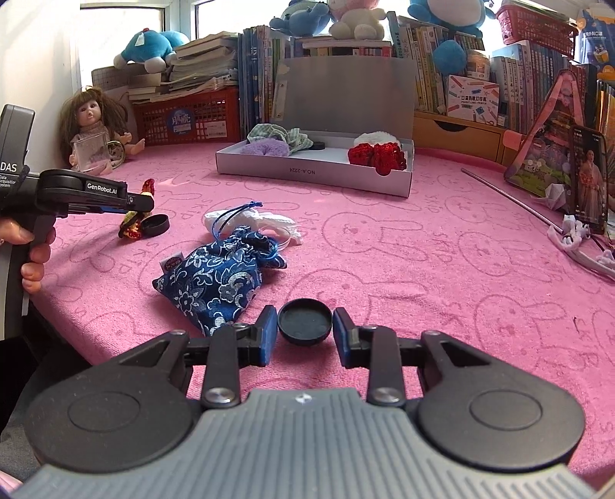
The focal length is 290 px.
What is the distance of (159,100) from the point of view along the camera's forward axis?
57.8cm

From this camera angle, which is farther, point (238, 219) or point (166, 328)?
point (238, 219)

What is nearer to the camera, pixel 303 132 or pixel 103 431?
pixel 103 431

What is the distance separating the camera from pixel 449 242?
10.40 inches

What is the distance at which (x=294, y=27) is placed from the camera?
553 millimetres

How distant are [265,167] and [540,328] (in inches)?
15.31

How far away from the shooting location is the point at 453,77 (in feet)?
1.530

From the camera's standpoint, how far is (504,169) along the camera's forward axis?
1.578 feet

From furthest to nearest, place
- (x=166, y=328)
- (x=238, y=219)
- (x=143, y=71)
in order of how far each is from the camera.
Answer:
(x=143, y=71) → (x=238, y=219) → (x=166, y=328)

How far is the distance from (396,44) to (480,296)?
1.901 ft

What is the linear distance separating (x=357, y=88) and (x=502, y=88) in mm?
334

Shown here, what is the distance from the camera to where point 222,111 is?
641 mm

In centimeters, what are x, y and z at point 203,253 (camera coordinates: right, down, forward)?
(-7.4, 0.6, 19.9)

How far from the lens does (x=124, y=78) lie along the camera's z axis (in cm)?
63.9

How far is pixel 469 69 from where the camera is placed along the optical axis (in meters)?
0.456

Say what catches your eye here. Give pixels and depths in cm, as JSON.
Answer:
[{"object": "blue floral pouch", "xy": [221, 278], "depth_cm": 18.0}, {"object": "black lid", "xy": [155, 225], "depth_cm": 29.3}, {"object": "metal rod", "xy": [511, 198], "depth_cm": 36.2}]

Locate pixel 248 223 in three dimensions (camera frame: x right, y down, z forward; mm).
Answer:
(-51, -19, 253)

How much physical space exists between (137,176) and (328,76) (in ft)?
1.492
